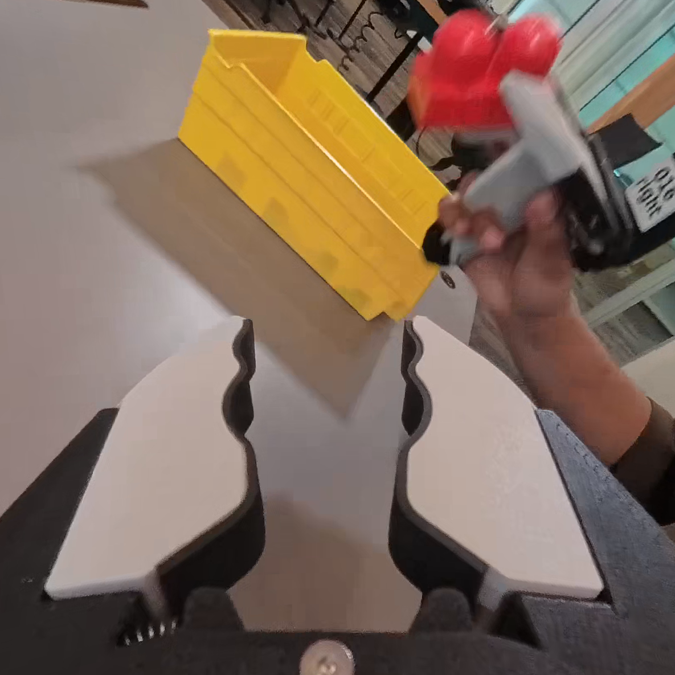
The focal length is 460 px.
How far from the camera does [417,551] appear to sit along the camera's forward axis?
7.1 centimetres

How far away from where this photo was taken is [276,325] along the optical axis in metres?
0.395

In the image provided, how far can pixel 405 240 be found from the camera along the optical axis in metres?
0.419

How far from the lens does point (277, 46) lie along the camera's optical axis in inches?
19.98

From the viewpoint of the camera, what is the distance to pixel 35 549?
0.211 feet

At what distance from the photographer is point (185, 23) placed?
620mm

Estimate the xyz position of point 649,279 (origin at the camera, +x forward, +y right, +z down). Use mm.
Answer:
(3803, 2543, -468)

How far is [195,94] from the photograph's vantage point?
423 millimetres

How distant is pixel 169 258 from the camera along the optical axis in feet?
1.176

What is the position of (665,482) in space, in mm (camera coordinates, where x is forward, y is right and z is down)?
(433, 311, 139)

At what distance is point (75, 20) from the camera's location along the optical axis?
1.509 ft

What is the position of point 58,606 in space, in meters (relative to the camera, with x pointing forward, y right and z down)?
(0.058, -0.036, 0.035)
